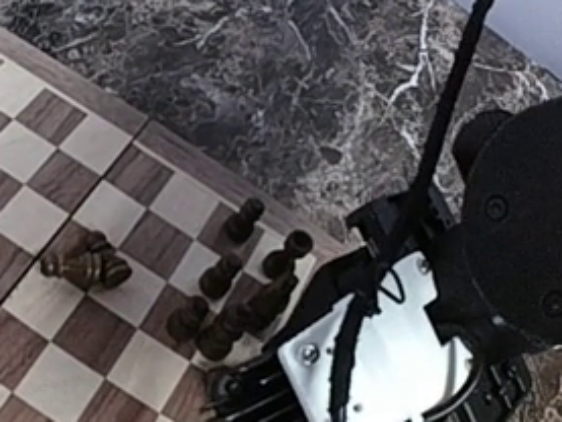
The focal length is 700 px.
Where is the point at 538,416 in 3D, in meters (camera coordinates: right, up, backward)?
(0.172, -0.136, -0.429)

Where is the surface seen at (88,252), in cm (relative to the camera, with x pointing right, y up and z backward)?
(-9.0, -2.0, -31.8)

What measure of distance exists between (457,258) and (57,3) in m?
0.334

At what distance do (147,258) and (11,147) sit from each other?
0.093 m

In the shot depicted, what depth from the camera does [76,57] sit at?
0.428m

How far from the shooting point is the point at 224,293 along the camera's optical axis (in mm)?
348

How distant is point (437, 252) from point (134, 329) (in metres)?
0.147

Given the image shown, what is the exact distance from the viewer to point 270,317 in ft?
1.137

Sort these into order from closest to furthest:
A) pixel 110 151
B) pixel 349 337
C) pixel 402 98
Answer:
pixel 349 337
pixel 110 151
pixel 402 98

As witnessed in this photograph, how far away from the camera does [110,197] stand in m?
0.353

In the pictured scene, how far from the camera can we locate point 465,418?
0.800ft

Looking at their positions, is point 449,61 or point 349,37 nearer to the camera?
point 349,37

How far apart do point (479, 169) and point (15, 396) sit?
0.217m

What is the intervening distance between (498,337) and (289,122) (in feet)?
0.873

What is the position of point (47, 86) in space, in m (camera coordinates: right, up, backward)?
(-0.131, 0.070, -0.374)

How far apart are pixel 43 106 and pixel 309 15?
0.264 meters

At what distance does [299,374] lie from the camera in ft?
0.673

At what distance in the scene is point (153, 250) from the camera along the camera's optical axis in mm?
348

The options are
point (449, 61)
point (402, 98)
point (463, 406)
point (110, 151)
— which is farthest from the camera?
point (449, 61)

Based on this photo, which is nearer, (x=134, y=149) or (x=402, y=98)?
(x=134, y=149)

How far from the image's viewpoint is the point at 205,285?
0.345 meters

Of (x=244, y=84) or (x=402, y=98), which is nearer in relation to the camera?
(x=244, y=84)

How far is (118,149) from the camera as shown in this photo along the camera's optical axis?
1.217 ft
